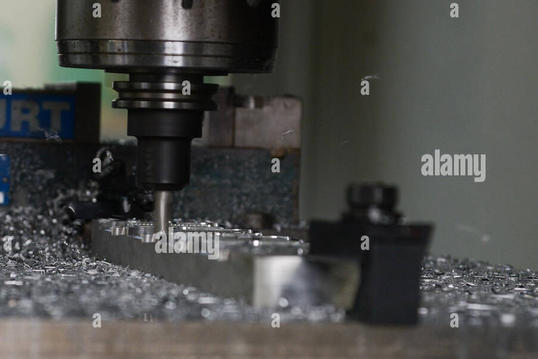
Which is closer to the camera if you compare pixel (70, 236) and the metal workpiece at (228, 262)?
I'd say the metal workpiece at (228, 262).
Which is closer to the camera if you compare the black clamp block at (378, 253) and pixel (130, 13)?
I'd say the black clamp block at (378, 253).
Which is closer to the camera if you compare pixel (162, 133) and pixel (129, 334)?
I'd say pixel (129, 334).
